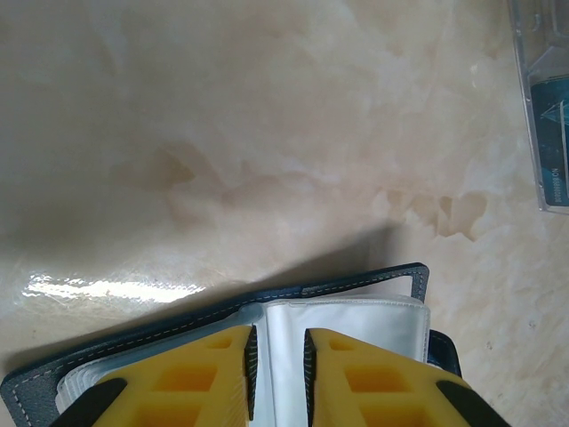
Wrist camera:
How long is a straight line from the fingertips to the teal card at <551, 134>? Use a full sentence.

The gap from the gripper tips to the teal card at <551, 134> is around 184 millimeters.

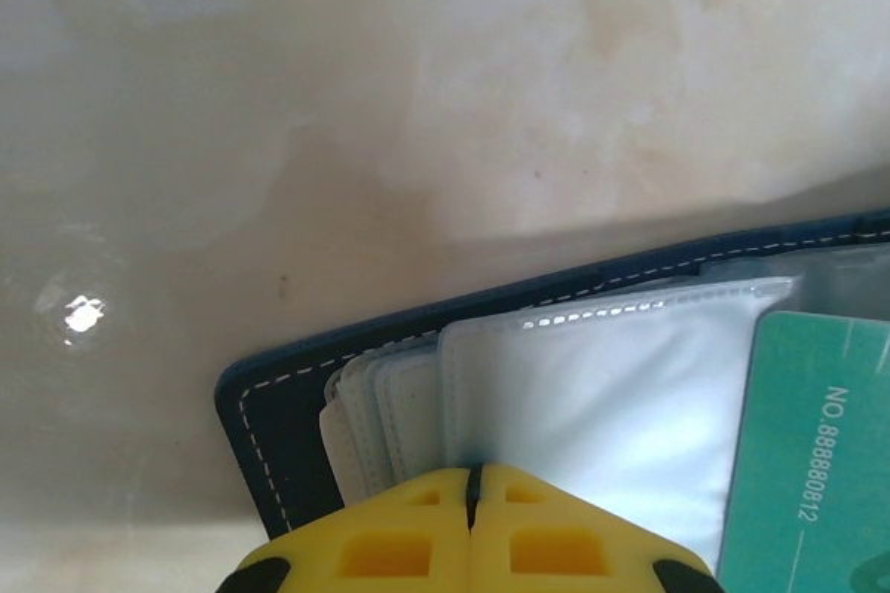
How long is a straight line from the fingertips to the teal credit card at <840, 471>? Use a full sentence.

The gap from the gripper tips to the teal credit card at <840, 471> is around 58 millimeters.

